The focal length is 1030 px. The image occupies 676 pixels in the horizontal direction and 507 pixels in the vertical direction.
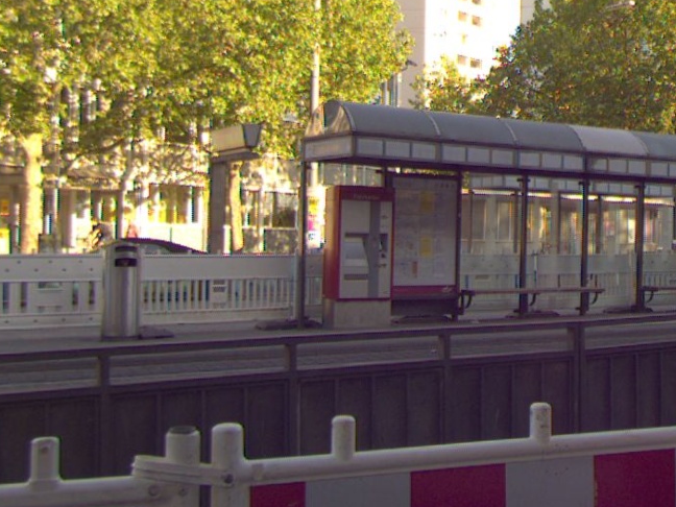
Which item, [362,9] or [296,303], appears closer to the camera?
[296,303]

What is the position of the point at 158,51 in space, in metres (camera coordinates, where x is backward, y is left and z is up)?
(-35.62, 5.78, 6.47)

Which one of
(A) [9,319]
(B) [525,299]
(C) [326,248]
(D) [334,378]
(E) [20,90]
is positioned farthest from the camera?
(E) [20,90]

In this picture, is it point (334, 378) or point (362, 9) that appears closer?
point (334, 378)

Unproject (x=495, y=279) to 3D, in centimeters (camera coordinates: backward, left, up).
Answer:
(-1693, -261, -42)

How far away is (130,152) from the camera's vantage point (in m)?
49.2

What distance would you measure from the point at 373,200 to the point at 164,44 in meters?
23.6

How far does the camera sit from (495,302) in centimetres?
1675

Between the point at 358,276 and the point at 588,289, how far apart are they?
4631mm

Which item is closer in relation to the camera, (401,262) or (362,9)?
(401,262)

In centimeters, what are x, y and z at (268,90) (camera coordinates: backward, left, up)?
(-3722, 232, 555)

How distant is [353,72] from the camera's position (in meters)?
41.2

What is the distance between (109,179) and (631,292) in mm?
29963

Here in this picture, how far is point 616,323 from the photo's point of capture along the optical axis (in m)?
15.0

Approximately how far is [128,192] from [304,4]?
1930 centimetres

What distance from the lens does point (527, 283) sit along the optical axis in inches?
646

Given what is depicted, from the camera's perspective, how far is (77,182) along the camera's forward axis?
45.4m

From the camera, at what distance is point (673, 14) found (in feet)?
132

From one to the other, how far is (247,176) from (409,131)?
135 feet

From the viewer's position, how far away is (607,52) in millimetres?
48522

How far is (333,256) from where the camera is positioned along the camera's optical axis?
48.3 feet

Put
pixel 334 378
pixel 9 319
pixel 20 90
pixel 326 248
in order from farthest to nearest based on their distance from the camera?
pixel 20 90 → pixel 326 248 → pixel 9 319 → pixel 334 378

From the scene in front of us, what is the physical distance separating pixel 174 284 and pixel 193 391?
196 inches
